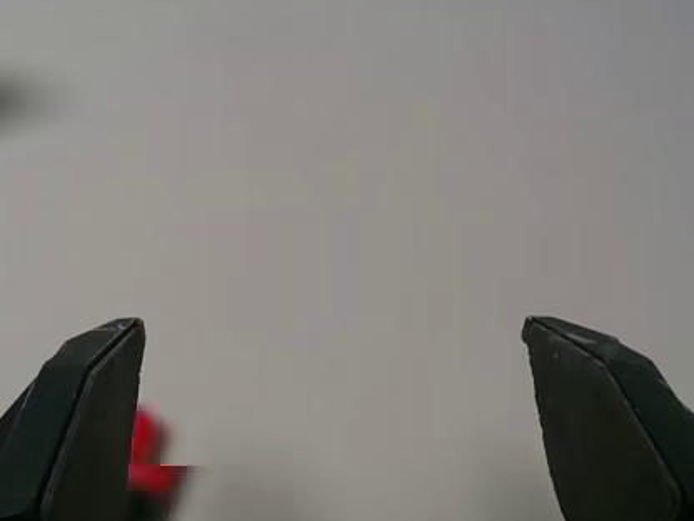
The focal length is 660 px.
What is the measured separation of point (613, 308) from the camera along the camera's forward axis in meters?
0.252

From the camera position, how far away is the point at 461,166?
28.9 centimetres

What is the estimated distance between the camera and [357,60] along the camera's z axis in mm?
327

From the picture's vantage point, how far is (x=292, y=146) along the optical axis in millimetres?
277

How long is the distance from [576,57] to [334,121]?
0.151 m

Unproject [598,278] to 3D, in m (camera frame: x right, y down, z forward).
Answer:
(0.096, 0.007, 0.261)

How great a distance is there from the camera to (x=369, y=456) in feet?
0.637

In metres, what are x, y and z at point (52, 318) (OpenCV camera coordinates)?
(-0.095, 0.018, 0.203)

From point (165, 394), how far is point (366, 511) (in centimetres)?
6.9

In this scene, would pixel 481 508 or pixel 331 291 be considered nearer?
pixel 481 508

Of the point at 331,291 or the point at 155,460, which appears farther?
the point at 331,291

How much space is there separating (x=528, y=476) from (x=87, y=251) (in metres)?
0.162

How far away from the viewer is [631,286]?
0.261m

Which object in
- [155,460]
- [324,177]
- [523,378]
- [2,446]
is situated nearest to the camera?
[2,446]

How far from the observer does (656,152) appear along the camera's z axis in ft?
1.054

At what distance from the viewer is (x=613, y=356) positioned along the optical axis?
9.8 cm

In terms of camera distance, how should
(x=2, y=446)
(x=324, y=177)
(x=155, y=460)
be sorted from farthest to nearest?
(x=324, y=177)
(x=155, y=460)
(x=2, y=446)

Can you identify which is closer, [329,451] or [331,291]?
[329,451]

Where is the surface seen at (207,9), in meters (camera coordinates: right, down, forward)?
(-0.071, -0.126, 0.333)

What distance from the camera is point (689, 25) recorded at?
0.411 m

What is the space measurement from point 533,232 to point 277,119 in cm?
11.6

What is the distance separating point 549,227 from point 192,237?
14.2cm
